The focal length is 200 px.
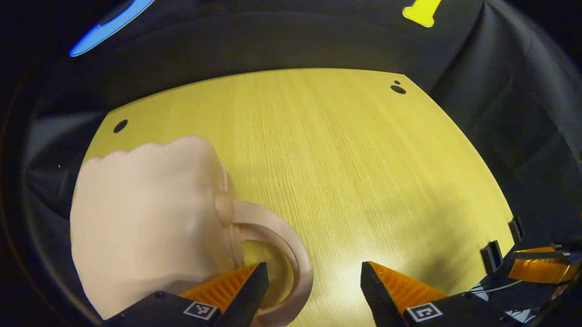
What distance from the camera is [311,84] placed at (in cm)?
48.4

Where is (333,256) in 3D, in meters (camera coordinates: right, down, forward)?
(0.054, 0.144, 0.239)

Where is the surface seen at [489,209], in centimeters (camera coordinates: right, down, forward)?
(46.9, 11.5, 27.6)

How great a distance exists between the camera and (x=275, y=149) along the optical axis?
0.349 metres

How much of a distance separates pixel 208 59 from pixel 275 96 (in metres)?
0.224

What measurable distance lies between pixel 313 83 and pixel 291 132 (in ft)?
0.706

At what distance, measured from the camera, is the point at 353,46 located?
47.1 cm

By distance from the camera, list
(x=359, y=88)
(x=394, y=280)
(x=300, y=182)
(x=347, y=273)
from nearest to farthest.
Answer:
1. (x=394, y=280)
2. (x=347, y=273)
3. (x=300, y=182)
4. (x=359, y=88)

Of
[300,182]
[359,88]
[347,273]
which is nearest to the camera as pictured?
[347,273]

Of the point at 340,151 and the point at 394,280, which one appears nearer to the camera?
the point at 394,280

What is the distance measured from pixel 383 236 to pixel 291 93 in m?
0.398

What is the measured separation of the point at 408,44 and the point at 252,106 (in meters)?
0.576

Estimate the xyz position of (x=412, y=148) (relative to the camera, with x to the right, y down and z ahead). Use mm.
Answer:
(259, -42, 371)

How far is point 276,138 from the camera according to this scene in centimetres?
36.5

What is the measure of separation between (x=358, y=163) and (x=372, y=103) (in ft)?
0.755

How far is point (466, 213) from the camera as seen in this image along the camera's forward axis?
10.86 inches

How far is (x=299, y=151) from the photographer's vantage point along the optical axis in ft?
1.143

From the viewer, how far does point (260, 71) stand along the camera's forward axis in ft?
1.665

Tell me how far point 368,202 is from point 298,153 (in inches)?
6.02

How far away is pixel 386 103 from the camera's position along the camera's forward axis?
1.520 feet

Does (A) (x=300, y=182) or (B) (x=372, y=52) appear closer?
(A) (x=300, y=182)

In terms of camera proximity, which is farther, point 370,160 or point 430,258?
point 370,160

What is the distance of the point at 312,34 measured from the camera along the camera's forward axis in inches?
16.28
